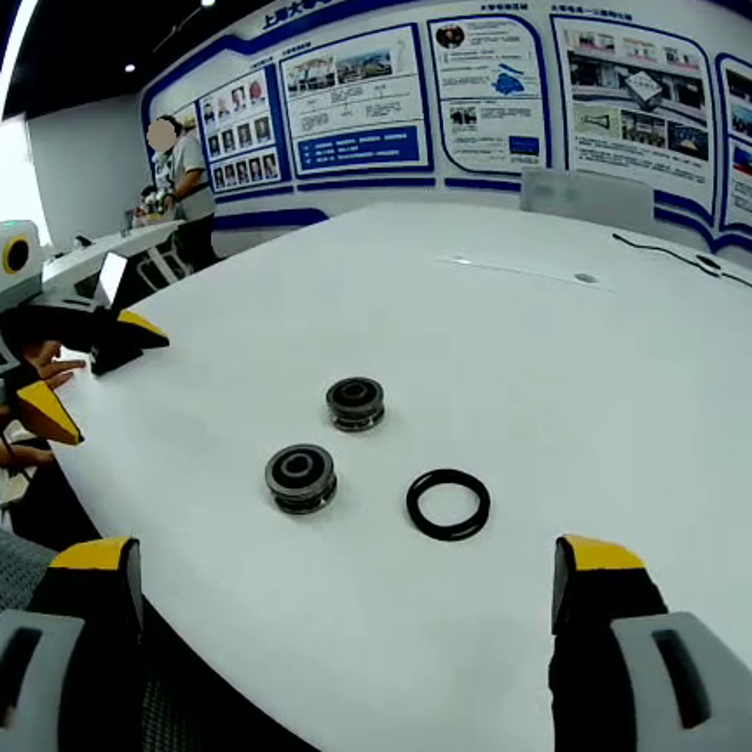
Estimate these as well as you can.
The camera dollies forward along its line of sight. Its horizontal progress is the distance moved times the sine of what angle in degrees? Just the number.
56
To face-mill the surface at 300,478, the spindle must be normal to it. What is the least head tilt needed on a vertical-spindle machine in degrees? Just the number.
3
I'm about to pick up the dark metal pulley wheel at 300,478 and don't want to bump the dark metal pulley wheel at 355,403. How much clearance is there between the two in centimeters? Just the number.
3.6
